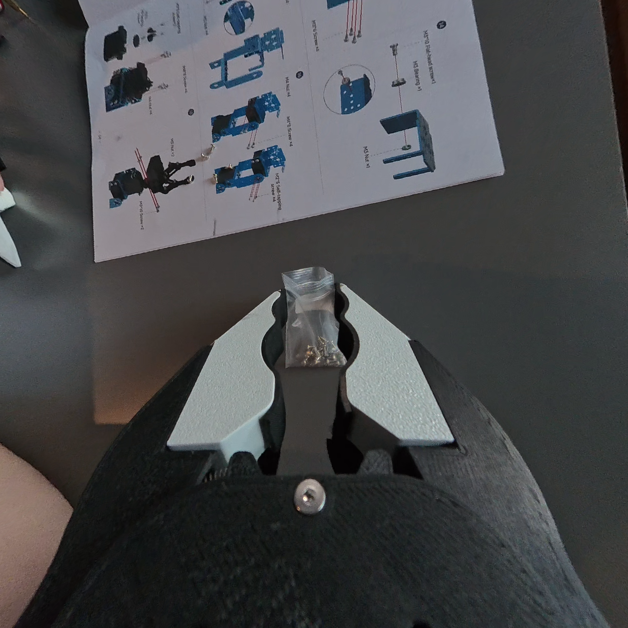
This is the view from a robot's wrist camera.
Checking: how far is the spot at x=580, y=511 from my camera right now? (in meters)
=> 0.126 m
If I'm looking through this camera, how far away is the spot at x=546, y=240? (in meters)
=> 0.137 m
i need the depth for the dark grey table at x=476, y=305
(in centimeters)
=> 14.3 cm
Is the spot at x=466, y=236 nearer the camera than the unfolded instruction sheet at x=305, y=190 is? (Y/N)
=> Y
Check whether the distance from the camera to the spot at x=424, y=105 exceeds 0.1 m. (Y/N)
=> Y
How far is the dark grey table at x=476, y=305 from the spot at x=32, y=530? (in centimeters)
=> 32.8 cm
